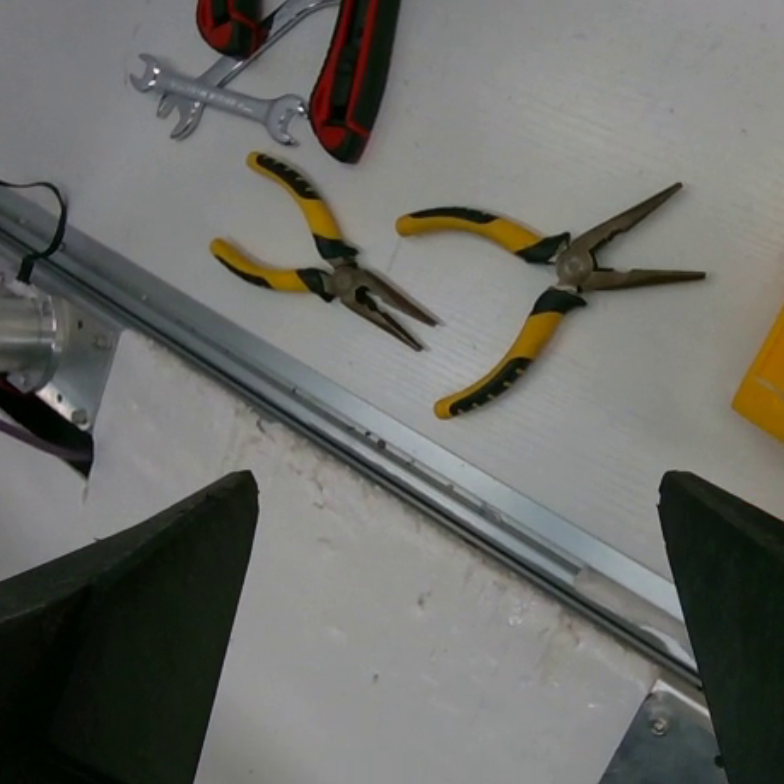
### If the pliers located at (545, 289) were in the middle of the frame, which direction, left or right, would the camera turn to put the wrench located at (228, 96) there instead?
left

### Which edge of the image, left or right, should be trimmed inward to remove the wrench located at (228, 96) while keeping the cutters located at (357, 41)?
left

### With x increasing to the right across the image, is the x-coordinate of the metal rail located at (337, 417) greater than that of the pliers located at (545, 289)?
no

